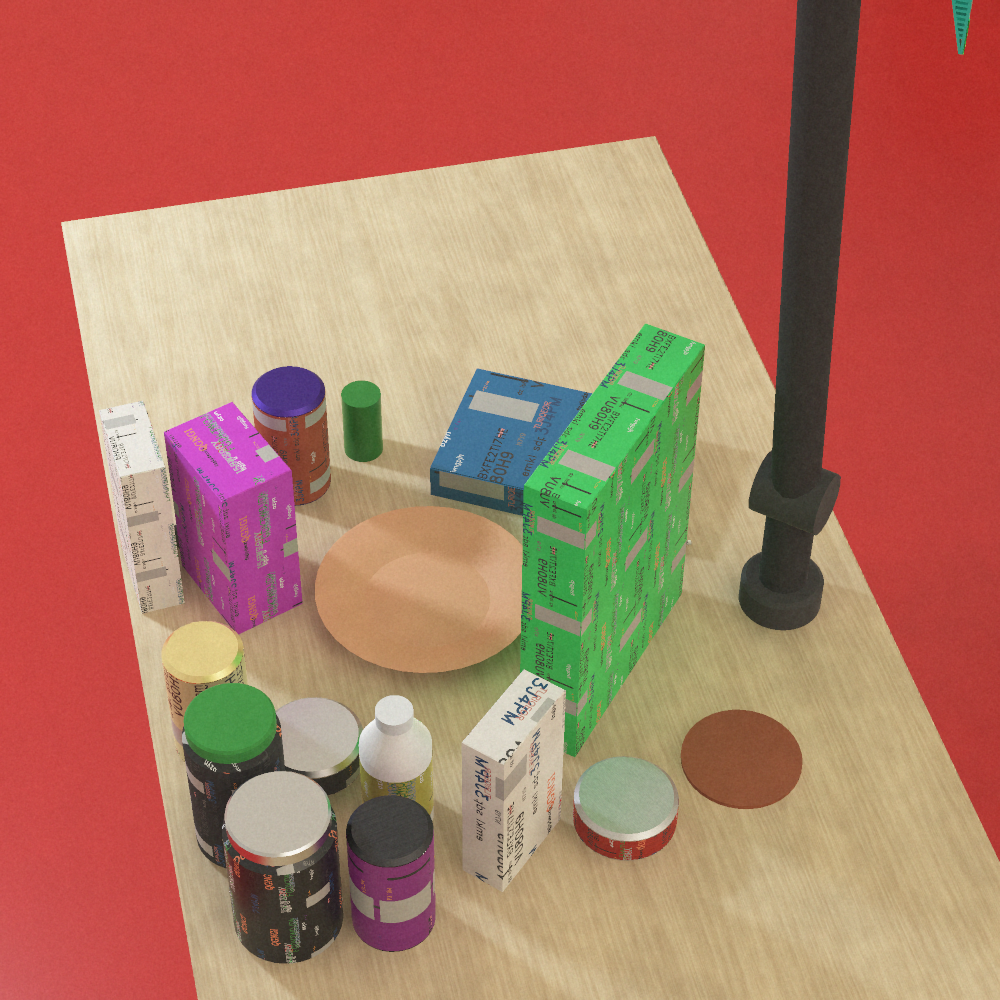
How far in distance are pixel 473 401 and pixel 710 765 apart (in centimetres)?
45.4

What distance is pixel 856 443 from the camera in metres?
3.182

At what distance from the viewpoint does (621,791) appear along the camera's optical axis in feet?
6.152

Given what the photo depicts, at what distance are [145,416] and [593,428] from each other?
0.421 m

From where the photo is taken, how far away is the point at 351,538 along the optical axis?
2.090 meters

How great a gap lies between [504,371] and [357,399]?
0.192 m

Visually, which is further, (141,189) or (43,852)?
(141,189)

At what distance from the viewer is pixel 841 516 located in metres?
3.086

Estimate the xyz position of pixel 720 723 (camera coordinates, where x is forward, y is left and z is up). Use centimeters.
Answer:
(196.4, -18.7, -18.9)

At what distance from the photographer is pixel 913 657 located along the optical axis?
291.6cm

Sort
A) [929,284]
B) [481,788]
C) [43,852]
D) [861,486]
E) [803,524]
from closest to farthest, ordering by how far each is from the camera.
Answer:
1. [481,788]
2. [803,524]
3. [43,852]
4. [861,486]
5. [929,284]

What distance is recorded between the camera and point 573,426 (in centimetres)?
178.7

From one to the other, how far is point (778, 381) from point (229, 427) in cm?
47.2

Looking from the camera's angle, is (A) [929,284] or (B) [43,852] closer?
(B) [43,852]

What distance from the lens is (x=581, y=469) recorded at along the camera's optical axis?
175.4 centimetres

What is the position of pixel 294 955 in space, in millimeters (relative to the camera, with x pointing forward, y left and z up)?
(1787, 158, -351)

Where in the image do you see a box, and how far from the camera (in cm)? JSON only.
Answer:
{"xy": [234, 517], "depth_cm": 193.3}

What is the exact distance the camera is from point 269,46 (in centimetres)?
382.2
